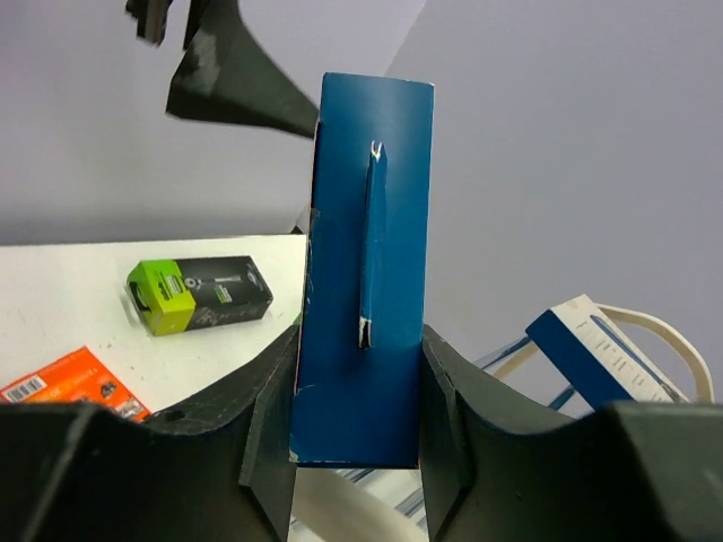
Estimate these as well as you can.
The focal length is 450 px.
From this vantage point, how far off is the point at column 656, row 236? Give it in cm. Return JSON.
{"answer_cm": 56.0}
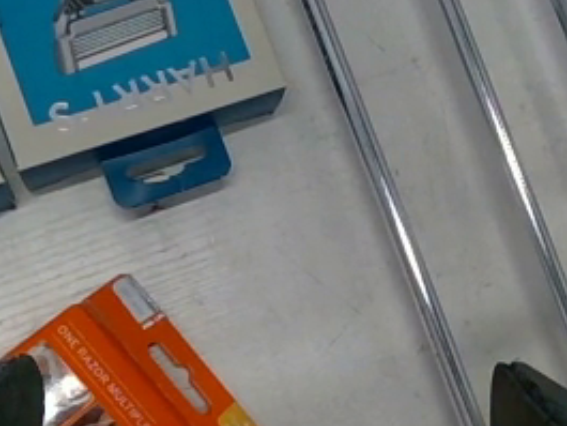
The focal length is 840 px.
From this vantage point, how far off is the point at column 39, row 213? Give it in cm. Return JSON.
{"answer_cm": 35.1}
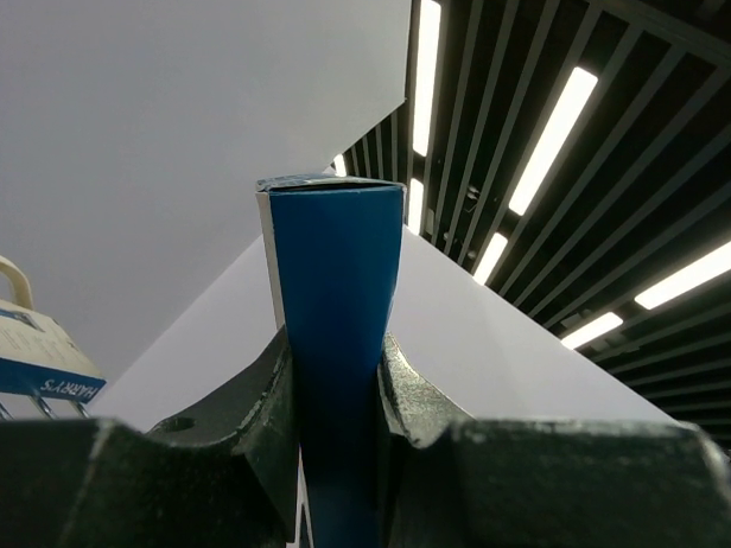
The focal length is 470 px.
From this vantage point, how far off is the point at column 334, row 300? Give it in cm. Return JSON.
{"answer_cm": 11.5}
